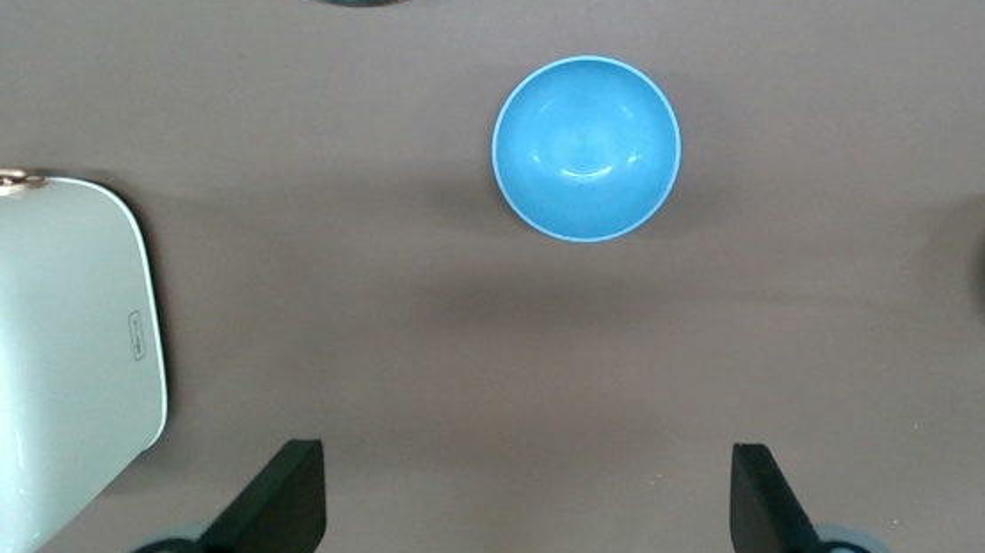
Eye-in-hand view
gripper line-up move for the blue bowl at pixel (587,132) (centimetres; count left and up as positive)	[-2.0, +8.0]
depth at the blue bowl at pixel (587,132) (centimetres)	53.3
